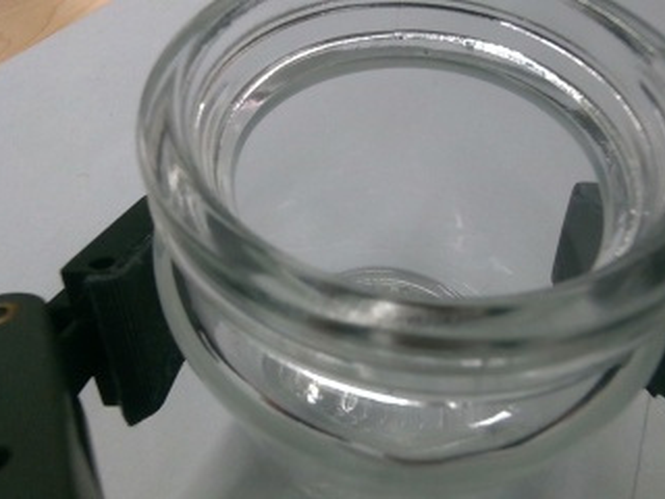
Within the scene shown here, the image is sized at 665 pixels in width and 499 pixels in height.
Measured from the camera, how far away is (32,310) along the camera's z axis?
0.072 meters

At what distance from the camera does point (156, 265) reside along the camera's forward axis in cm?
8.3

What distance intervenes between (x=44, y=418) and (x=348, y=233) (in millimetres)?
125

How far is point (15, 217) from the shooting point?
0.174 meters

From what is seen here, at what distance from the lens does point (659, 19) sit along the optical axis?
0.243 m

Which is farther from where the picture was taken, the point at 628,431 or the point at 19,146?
the point at 19,146

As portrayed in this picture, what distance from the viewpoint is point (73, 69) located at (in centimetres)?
22.7

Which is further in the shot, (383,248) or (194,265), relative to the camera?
(383,248)

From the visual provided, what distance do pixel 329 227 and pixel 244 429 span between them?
0.078m

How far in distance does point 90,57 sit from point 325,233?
160 mm

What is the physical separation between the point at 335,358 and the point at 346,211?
0.113 m

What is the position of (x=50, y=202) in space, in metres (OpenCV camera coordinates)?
(-0.106, -0.018, 0.177)

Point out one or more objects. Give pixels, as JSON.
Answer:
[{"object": "clear glass jar", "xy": [437, 238]}]

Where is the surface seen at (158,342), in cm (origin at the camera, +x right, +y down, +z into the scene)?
(-3.1, 1.7, 8.3)

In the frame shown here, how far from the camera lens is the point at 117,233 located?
0.085 meters

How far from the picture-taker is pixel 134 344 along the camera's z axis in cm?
7.8

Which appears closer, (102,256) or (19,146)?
(102,256)

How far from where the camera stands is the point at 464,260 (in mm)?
164
